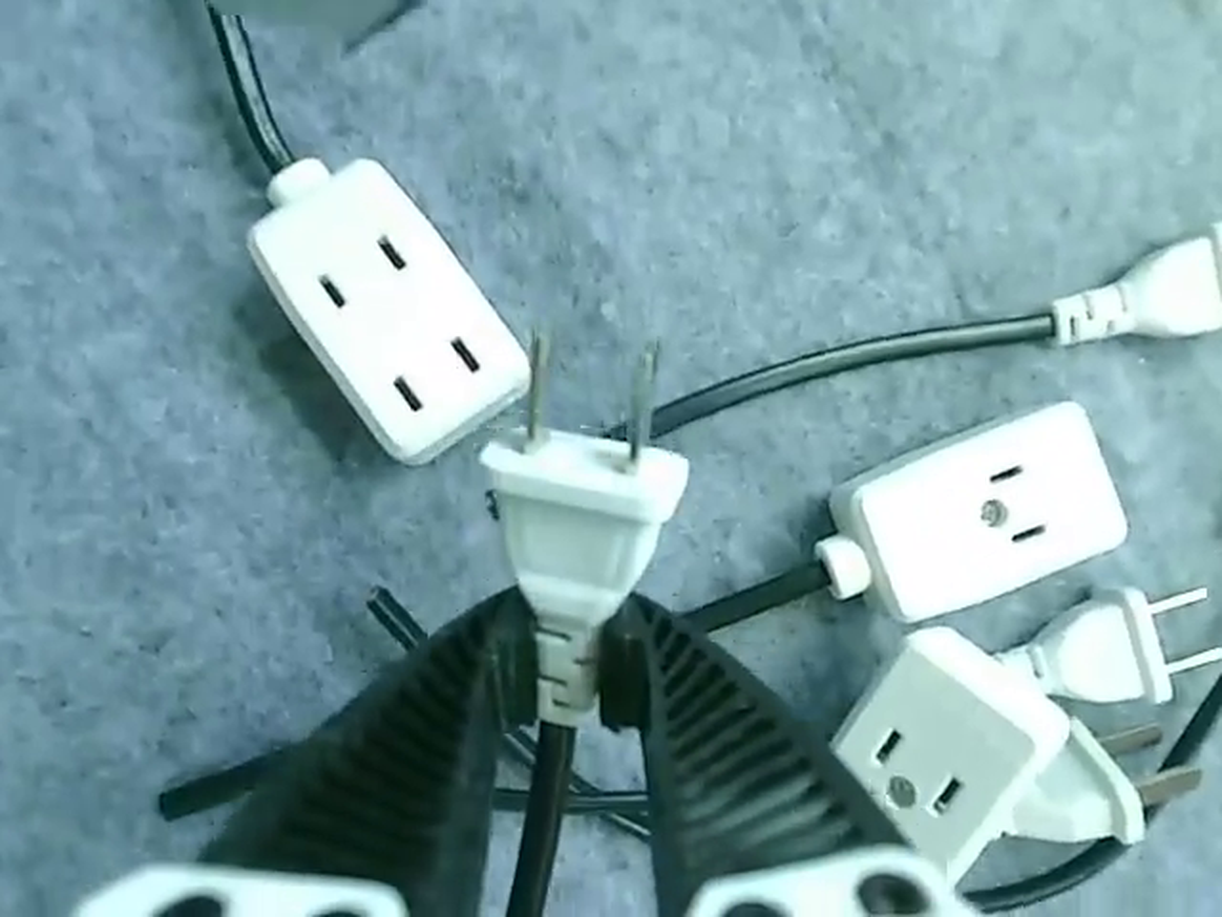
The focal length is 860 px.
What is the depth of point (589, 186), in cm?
17.7
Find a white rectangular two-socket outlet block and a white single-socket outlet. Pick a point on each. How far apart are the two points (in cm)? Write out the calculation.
White rectangular two-socket outlet block: at (382, 306), depth ~ 15.3 cm
White single-socket outlet: at (974, 507), depth ~ 16.4 cm
Offset across the image ~ 11.5 cm
Depth offset = 16.4 - 15.3 = 1.1 cm
Total distance = sqrt(offset across the image**2 + depth offset**2) = sqrt(11.5**2 + 1.1**2) = 11.6 cm
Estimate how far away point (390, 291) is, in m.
0.15
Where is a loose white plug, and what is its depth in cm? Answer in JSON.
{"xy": [1106, 650], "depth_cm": 17.6}
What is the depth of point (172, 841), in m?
0.16
